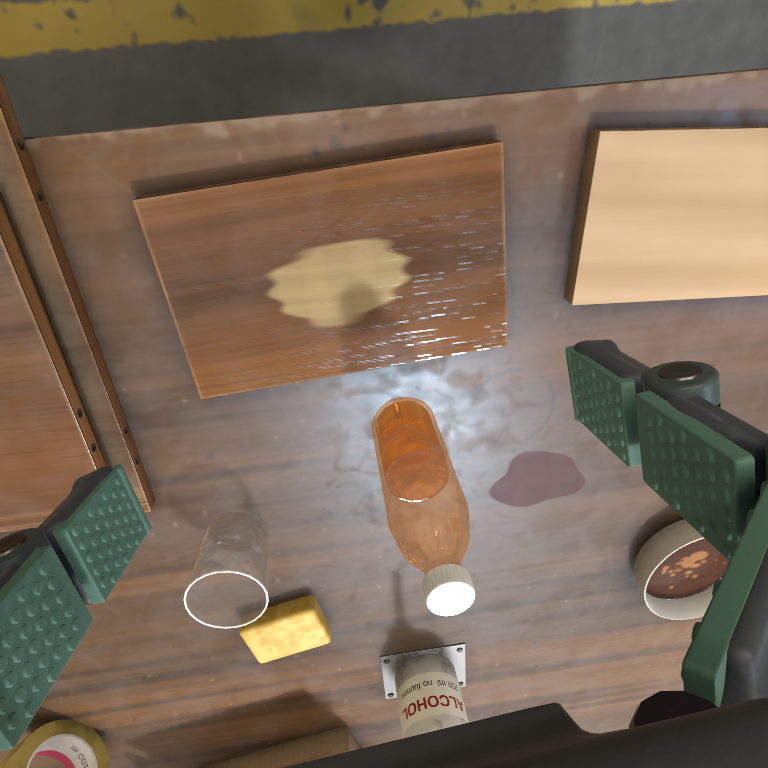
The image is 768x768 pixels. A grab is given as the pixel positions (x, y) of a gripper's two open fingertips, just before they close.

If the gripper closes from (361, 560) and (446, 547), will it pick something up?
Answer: No

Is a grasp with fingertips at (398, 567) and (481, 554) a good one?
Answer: Yes

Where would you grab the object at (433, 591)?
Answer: [[400, 570], [479, 549]]

